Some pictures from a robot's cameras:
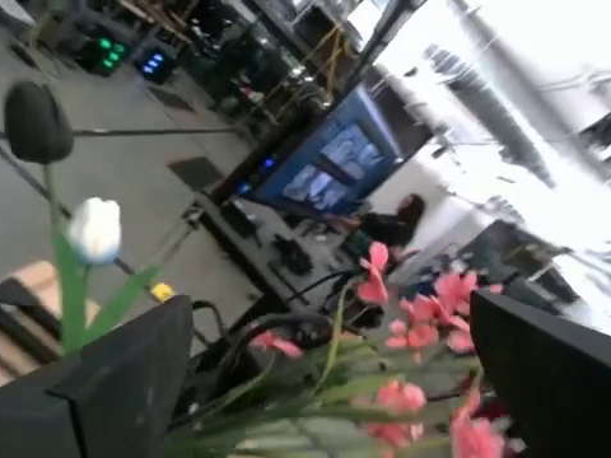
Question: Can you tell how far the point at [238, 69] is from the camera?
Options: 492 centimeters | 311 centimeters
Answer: 492 centimeters

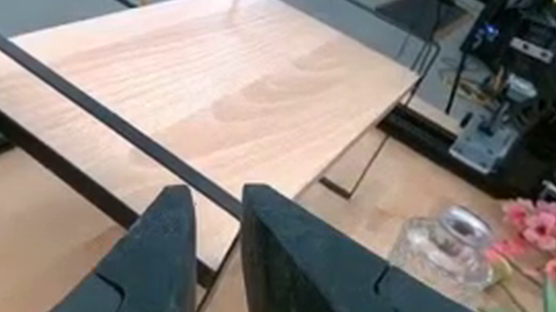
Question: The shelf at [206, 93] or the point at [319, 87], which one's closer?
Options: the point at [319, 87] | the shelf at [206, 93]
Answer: the shelf at [206, 93]

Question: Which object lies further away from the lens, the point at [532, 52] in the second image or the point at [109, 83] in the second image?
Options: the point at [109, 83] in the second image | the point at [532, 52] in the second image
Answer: the point at [532, 52] in the second image

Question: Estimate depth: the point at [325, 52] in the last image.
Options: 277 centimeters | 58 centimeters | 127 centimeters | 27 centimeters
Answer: 58 centimeters

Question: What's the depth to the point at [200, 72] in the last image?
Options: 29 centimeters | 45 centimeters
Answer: 45 centimeters

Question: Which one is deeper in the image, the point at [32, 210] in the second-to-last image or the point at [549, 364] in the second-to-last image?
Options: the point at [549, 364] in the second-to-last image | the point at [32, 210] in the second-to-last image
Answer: the point at [32, 210] in the second-to-last image

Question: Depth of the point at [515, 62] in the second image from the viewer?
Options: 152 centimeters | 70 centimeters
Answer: 70 centimeters

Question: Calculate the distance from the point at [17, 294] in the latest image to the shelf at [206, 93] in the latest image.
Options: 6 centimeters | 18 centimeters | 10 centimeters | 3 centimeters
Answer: 18 centimeters

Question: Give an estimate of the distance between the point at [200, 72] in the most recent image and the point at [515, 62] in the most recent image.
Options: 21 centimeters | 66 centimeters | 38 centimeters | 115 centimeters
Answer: 38 centimeters

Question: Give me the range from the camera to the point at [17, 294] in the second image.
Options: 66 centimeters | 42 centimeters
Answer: 42 centimeters

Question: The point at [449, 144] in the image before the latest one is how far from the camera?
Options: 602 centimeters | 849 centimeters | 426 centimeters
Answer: 426 centimeters

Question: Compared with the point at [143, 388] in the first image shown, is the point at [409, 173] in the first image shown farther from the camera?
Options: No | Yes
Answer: Yes

